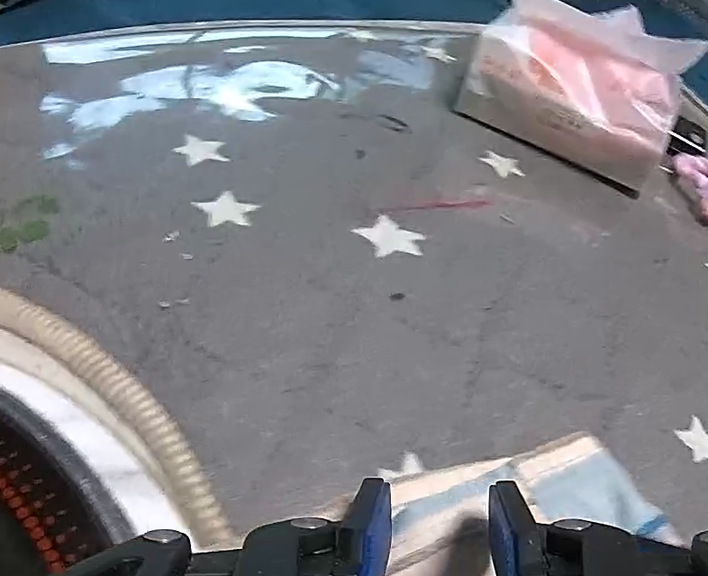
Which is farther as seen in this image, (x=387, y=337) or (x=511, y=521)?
(x=387, y=337)

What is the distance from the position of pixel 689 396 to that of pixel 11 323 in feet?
0.896

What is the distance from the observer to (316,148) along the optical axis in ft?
1.073

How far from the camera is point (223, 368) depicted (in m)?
0.226

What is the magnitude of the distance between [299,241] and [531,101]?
16.5cm

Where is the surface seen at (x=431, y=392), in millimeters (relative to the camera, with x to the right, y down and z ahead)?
(27, 37, 235)

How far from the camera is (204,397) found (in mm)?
216

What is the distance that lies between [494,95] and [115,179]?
0.210 metres

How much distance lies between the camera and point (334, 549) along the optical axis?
10.1 centimetres

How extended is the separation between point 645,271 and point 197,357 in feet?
0.720

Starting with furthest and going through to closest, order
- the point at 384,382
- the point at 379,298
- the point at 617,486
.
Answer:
1. the point at 379,298
2. the point at 384,382
3. the point at 617,486

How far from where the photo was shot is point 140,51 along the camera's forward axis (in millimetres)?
368

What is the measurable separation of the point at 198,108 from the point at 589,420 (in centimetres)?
24.3

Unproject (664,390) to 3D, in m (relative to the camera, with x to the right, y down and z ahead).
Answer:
(0.130, 0.042, 0.257)

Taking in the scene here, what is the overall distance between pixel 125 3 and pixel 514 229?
1082mm

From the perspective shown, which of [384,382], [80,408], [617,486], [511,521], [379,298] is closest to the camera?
[511,521]

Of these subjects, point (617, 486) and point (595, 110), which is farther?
point (595, 110)

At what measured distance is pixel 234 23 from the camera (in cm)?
41.5

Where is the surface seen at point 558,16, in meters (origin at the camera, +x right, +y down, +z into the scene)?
(0.110, -0.154, 0.341)

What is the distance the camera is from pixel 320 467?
0.676 feet

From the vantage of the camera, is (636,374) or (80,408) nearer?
(80,408)

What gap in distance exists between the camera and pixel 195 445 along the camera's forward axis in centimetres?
20.2

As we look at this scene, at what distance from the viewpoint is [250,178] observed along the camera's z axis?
30.1 cm
